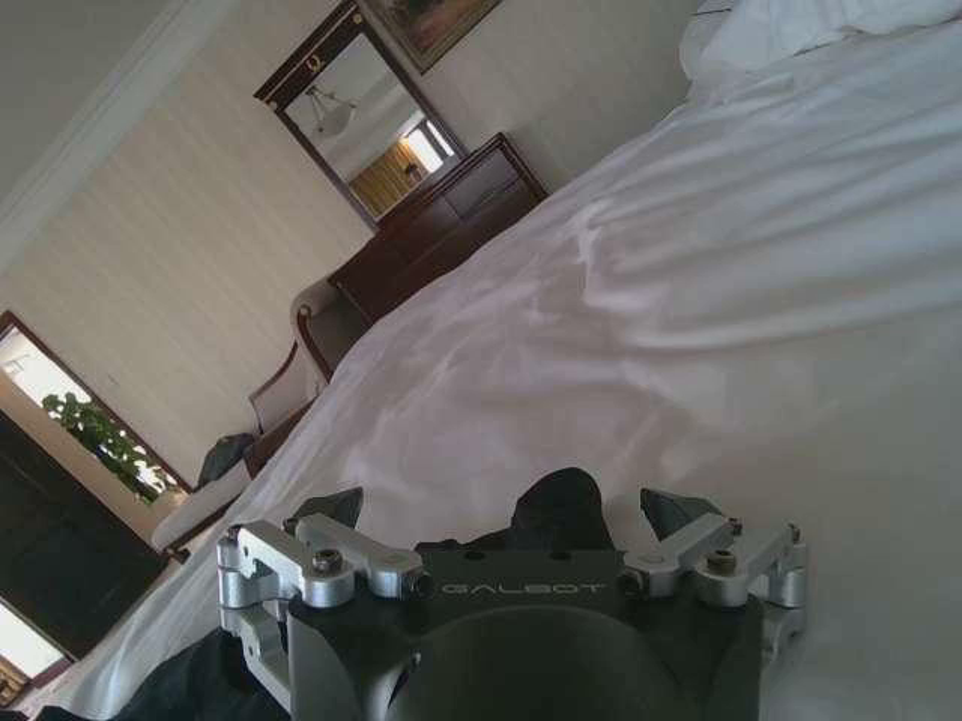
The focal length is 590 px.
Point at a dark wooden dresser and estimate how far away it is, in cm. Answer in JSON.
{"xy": [489, 191], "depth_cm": 286.8}
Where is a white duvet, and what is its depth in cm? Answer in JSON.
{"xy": [723, 319], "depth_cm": 32.5}
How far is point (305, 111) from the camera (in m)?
3.22
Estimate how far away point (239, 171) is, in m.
3.43
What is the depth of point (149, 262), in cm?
368.7
